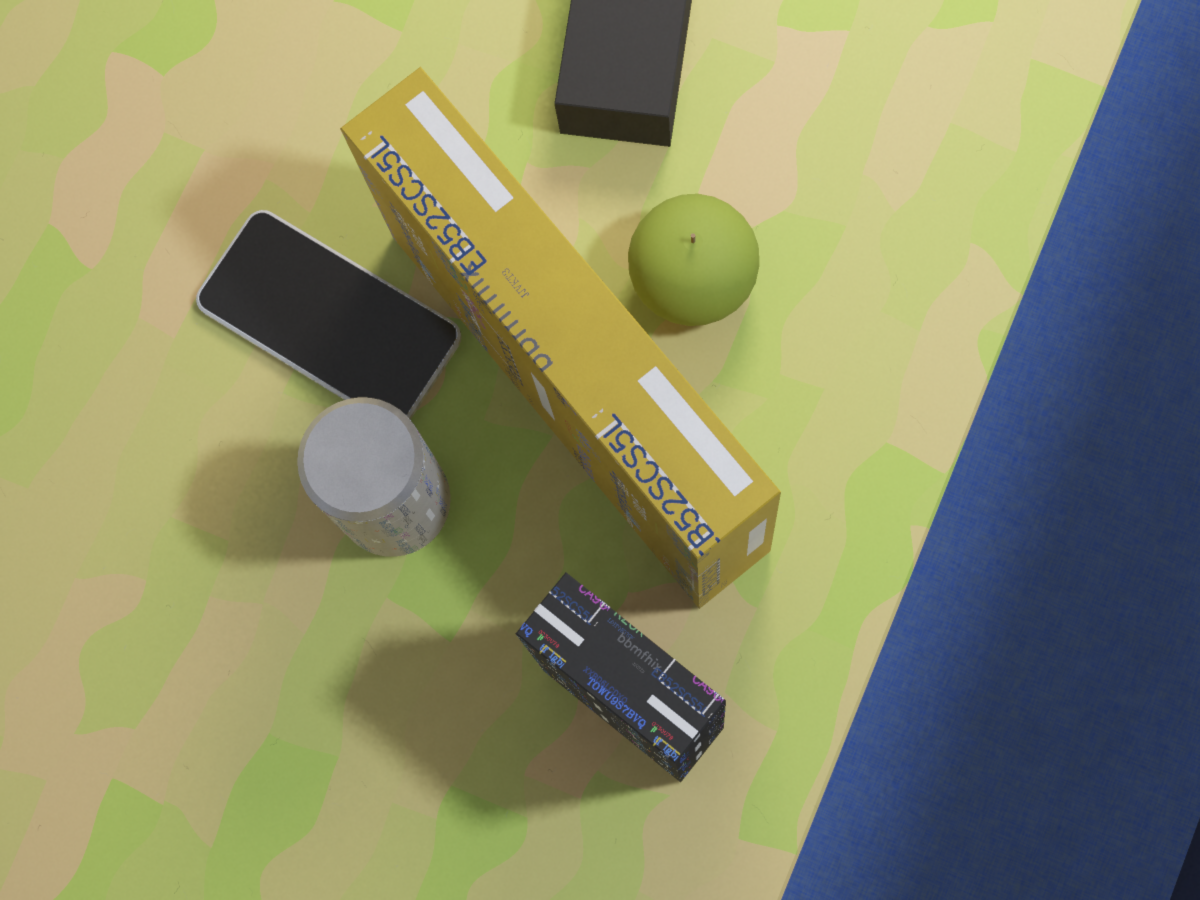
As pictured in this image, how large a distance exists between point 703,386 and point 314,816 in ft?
1.081

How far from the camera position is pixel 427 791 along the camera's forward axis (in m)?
1.135

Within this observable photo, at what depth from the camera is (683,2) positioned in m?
1.175

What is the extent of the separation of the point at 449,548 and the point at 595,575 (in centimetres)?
8.5

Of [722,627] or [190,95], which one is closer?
[722,627]

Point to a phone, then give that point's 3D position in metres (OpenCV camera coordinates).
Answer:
(327,315), at (-0.160, -0.079, 1.189)

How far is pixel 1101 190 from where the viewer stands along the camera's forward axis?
6.654ft

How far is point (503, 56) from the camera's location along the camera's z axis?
4.023 ft

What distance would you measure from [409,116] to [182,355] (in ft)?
0.822

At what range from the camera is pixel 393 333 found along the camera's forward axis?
118.4 centimetres

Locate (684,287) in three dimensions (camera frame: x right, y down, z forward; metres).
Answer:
(0.047, -0.090, 1.125)

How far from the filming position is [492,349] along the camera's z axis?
1.147 metres

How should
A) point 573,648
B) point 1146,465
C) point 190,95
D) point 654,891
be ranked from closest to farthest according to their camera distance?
point 573,648
point 654,891
point 190,95
point 1146,465

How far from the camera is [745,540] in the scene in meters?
1.039

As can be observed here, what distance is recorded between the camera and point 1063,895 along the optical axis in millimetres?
1886

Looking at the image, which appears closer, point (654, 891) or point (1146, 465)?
point (654, 891)

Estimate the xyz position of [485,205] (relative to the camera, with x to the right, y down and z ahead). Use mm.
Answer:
(-58, -123, 1019)

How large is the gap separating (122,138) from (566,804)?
48.1 centimetres
